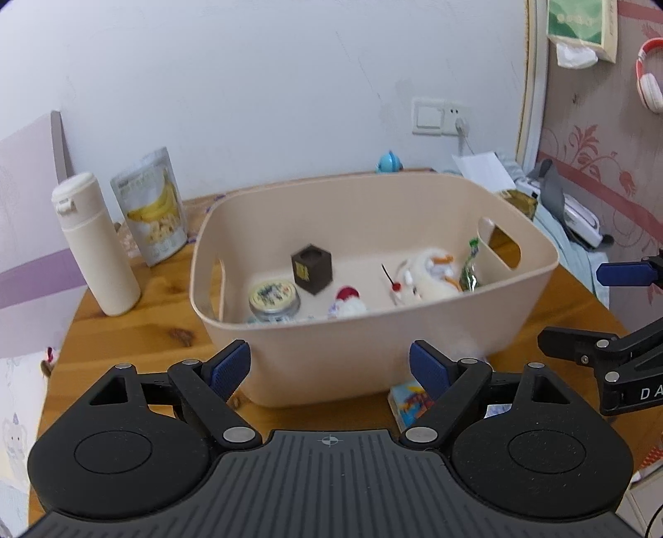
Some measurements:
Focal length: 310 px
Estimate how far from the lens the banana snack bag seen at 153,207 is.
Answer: 15.7 in.
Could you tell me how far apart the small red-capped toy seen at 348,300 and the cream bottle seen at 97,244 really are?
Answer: 11.2 in.
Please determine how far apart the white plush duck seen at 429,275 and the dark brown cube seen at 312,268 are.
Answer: 4.8 in.
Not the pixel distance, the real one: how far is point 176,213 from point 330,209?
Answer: 10.3 in.
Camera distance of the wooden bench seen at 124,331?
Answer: 12.3 in.
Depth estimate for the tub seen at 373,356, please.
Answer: 7.7 in.
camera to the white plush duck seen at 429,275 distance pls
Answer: 11.6 in.
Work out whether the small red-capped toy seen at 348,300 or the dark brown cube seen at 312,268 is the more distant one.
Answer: The dark brown cube.
